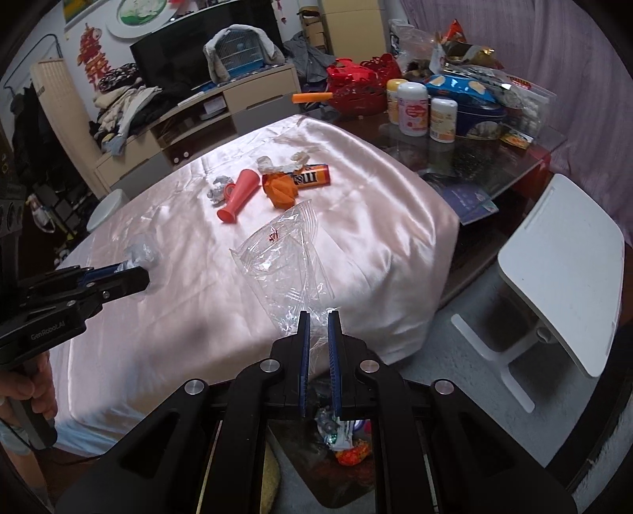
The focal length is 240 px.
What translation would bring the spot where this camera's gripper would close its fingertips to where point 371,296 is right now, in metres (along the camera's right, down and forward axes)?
(0.056, 0.001, 0.116)

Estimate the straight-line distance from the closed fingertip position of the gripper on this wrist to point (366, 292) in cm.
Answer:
12.0

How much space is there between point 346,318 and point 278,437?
0.421m

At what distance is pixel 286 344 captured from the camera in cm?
9.4

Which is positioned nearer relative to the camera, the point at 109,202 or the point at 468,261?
the point at 468,261

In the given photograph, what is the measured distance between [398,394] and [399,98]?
0.470 m

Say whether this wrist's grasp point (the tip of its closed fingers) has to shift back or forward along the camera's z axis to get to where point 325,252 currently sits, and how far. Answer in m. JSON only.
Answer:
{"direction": "forward", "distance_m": 0.132}

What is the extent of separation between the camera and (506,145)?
0.357 metres

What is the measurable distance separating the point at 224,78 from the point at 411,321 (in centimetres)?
167.5

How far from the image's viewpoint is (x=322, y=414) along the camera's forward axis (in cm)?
45.2

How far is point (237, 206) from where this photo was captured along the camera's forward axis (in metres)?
0.327

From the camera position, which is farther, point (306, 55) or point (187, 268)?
point (306, 55)

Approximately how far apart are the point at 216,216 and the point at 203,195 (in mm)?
90

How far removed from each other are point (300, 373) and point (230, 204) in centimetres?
29.1

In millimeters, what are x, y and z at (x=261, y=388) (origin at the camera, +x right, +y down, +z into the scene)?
(-17, 41, 68)

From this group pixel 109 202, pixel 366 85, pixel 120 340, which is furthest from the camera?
pixel 109 202

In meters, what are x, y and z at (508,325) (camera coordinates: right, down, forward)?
(0.515, 0.176, 0.483)

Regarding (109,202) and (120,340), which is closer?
(120,340)

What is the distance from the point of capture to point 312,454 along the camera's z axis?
0.417 meters

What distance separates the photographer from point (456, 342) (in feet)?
1.669

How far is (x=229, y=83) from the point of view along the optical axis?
113.5 centimetres

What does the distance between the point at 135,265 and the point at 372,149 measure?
0.342 metres

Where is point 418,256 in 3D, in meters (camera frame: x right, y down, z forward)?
(0.109, -0.004, 0.243)

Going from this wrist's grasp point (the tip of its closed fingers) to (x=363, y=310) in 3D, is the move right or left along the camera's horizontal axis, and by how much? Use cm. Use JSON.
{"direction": "right", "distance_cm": 5.1}

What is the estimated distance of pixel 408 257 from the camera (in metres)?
0.240

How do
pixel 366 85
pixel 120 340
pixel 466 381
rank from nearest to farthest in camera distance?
1. pixel 120 340
2. pixel 366 85
3. pixel 466 381

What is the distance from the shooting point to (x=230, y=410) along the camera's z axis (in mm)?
57
